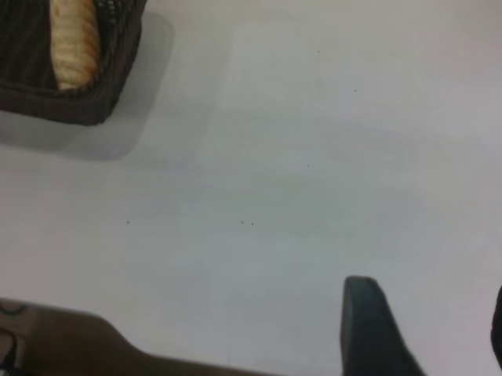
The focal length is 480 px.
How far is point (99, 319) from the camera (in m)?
0.409
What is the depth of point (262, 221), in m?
0.448
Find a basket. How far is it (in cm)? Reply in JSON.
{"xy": [30, 93], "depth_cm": 39.4}
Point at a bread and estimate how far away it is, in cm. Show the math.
Position in the image: (75, 42)
Edges: (51, 45), (99, 44)
Size in the image = √((99 - 51)² + (45 - 44)²) = 48 px
Real size ≈ 4.3 cm
Distance = focal length × real size / size in the image = 480 × 4.3 / 48 = 43.0 cm
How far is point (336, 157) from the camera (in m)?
0.479
